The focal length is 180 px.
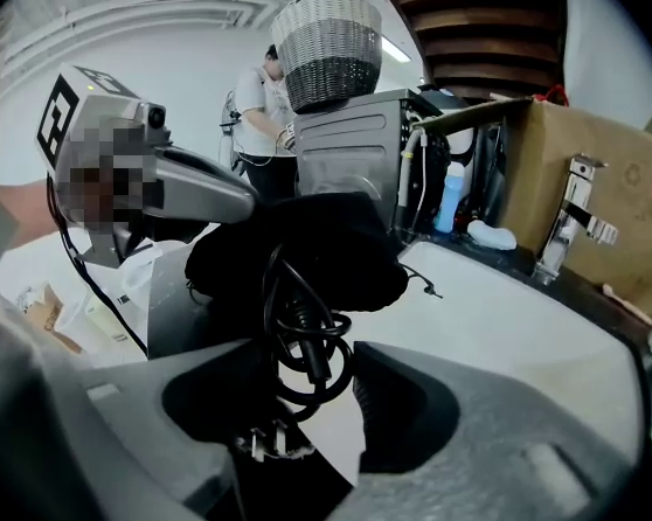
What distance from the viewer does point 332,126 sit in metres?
0.55

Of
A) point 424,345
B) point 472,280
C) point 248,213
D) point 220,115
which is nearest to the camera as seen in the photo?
point 248,213

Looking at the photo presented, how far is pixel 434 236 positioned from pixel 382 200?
1.074 ft

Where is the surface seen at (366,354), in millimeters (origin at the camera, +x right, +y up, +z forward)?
(20, -45, 79)

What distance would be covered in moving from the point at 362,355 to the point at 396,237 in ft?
0.76

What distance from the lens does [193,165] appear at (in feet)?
0.37

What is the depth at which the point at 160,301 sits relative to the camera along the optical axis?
0.519 feet

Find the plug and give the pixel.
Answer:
(258, 442)

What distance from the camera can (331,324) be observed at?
9.9cm

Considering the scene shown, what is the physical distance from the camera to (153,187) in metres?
0.07

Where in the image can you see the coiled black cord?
[306, 352]

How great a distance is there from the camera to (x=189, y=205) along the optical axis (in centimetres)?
8.8

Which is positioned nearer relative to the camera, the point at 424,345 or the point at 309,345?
the point at 309,345

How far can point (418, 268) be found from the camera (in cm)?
23.2

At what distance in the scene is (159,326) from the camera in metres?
0.13

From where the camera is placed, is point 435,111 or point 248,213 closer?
point 248,213

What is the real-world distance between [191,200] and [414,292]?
22.7cm

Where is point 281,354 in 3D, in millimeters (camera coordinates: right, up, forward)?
(-25, -54, 93)

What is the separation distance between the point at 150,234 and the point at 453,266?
0.38 metres
